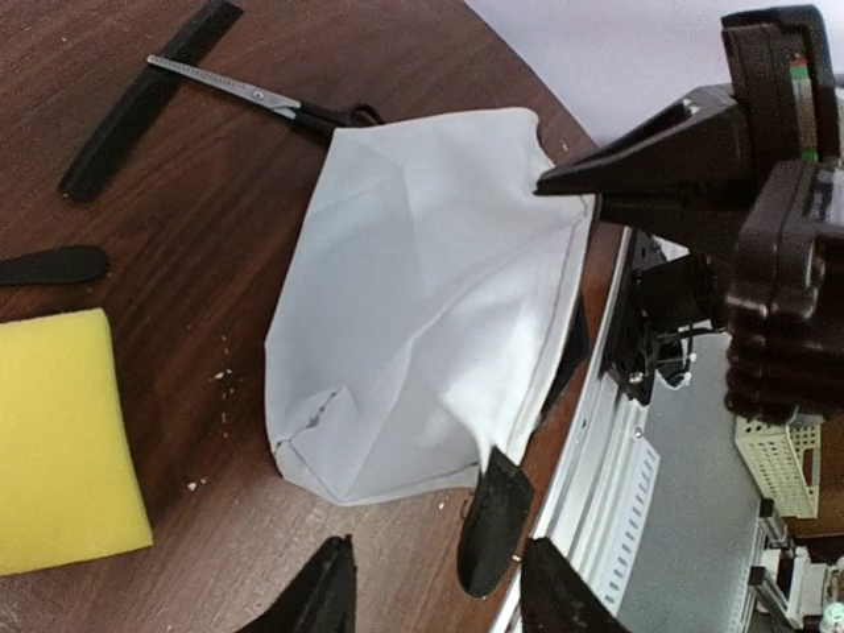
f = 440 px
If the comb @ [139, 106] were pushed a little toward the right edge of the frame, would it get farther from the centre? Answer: No.
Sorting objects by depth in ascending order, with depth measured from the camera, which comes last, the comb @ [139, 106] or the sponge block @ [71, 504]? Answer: The comb.
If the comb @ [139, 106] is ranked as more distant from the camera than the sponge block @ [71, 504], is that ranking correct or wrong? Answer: Correct.
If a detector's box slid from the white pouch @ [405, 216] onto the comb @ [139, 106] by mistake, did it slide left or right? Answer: Left.
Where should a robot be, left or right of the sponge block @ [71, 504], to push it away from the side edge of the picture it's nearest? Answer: Left.
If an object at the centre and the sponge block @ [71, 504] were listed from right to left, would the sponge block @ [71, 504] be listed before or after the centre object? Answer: After.
